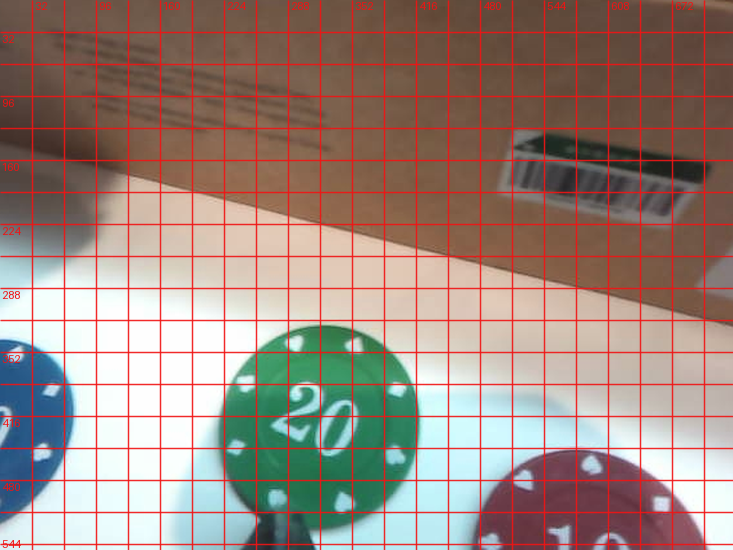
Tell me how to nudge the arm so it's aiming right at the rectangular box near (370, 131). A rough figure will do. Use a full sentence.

The gripper is lined up with the rectangular box near (370, 131) once it moves 1 inch right and 2 inches up.

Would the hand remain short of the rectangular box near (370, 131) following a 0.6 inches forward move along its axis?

yes

